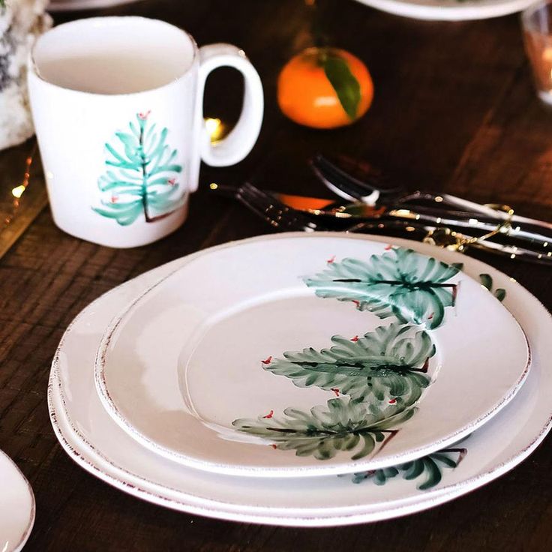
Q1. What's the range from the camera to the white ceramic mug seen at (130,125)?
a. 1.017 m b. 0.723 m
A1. b

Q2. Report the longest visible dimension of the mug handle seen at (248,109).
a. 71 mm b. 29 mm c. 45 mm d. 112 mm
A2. a

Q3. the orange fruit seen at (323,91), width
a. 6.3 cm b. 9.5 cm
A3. a

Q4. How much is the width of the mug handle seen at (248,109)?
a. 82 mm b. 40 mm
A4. b

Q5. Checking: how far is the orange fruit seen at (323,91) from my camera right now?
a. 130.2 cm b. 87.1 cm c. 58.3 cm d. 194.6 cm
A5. b

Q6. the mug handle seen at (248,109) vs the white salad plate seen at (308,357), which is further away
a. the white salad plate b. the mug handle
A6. b

